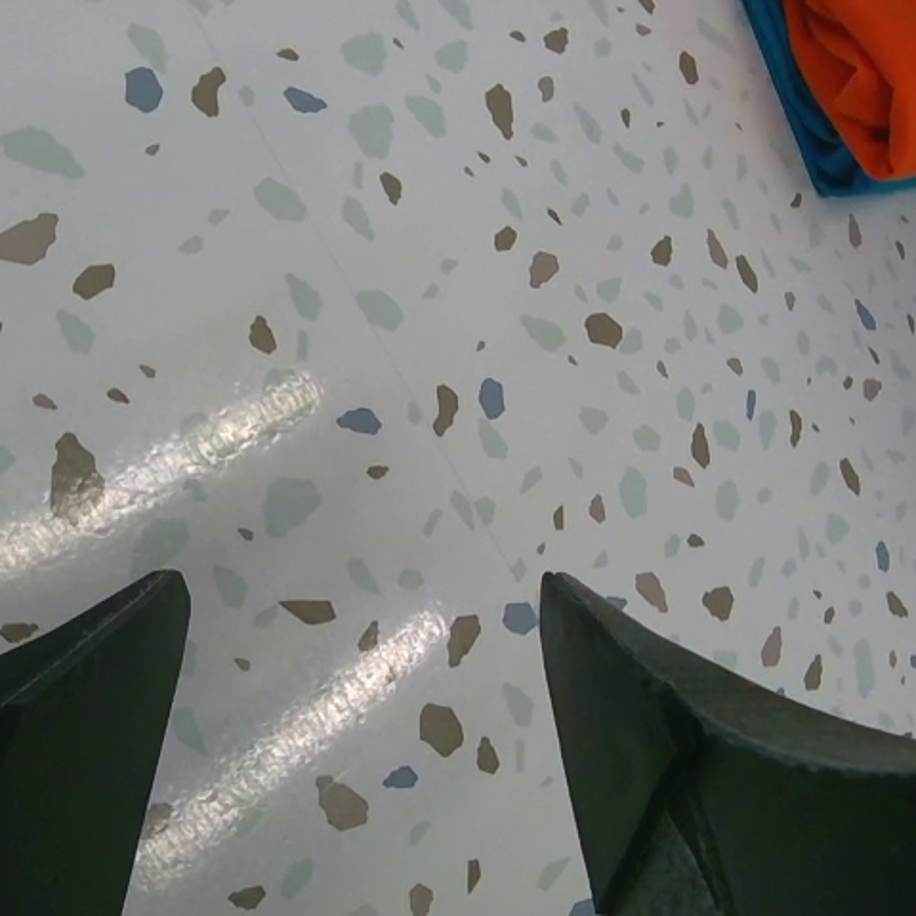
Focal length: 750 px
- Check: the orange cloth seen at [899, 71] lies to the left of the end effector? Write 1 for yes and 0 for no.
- 0
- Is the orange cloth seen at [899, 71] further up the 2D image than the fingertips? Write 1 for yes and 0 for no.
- 1
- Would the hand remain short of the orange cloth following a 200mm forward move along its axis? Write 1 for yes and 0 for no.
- 1
